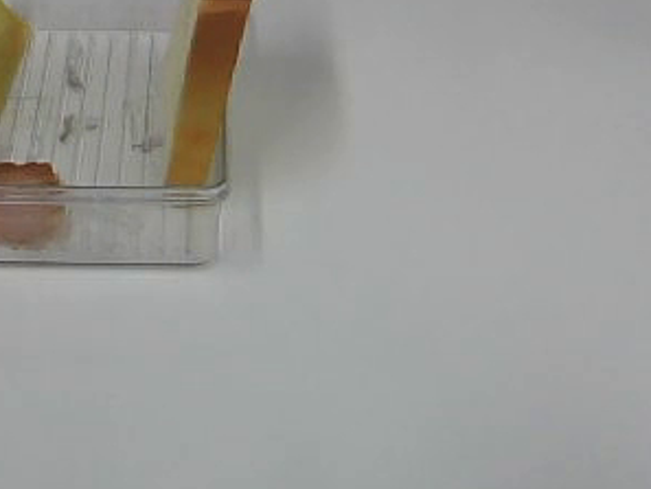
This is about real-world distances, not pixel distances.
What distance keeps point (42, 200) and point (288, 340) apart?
0.116 metres

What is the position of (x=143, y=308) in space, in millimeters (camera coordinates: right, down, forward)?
(-76, 27, 456)

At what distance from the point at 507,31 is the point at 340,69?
9.5 centimetres

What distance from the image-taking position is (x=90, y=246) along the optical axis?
1.515ft

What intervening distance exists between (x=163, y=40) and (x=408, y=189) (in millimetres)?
163

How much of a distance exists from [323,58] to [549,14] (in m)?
0.129

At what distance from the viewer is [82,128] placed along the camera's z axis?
53.1 centimetres

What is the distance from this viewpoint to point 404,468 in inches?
16.20

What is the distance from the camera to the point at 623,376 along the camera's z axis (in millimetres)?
453

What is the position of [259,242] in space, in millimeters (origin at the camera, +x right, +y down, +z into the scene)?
(-29, -1, 488)

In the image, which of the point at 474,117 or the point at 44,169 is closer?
the point at 44,169

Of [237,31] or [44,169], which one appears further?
[44,169]

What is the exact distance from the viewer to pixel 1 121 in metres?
0.529

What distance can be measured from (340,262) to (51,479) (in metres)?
0.162

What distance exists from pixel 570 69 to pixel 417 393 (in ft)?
0.757

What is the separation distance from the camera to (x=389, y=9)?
0.618 metres

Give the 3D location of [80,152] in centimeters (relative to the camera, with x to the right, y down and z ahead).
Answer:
(-11.7, -4.5, 51.9)

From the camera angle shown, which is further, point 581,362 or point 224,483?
point 581,362

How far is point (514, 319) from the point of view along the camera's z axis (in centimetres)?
46.9

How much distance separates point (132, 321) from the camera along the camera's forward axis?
1.477ft

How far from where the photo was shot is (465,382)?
443 millimetres

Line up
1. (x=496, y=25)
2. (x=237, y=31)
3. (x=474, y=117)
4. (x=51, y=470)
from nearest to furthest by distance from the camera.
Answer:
(x=51, y=470), (x=237, y=31), (x=474, y=117), (x=496, y=25)

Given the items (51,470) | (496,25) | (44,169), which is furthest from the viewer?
(496,25)
